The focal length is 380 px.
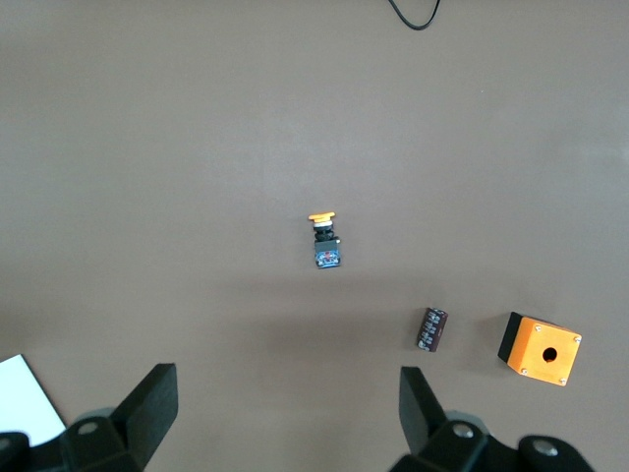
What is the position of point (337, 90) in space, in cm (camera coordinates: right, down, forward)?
(3.1, -21.9, 56.6)

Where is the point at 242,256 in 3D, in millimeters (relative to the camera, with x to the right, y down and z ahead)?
(-115, 29, 585)

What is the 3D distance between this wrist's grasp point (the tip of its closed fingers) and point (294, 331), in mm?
441

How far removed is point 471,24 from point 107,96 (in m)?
0.553

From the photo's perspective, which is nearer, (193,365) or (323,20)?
(323,20)

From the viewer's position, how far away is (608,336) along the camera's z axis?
23.56 inches

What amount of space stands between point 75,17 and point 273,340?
1.859 feet

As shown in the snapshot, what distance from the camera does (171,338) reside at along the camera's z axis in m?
0.594

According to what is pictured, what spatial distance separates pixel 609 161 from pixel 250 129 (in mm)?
551

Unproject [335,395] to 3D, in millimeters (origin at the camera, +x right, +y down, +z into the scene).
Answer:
(30, 252, 604)

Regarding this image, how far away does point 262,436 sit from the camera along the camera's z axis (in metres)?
0.608

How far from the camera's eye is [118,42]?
1.832ft

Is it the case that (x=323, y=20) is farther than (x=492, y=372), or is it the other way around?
(x=492, y=372)

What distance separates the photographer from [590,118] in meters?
0.571

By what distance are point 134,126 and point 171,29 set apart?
0.504ft

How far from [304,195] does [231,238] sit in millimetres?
129

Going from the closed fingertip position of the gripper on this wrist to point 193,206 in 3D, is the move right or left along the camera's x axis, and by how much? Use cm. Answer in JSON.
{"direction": "left", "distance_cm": 17.8}

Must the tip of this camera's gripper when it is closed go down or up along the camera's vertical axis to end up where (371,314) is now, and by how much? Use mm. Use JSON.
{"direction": "down", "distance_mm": 60}

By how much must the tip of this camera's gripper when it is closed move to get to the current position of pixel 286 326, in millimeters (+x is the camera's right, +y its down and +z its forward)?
(-37, 80, 430)

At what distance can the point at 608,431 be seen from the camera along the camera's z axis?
2.004 feet

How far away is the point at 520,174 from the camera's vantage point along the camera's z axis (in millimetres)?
578

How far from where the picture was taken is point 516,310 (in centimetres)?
59.5

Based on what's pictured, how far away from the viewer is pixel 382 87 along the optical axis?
22.28 inches

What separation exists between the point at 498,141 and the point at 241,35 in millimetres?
417
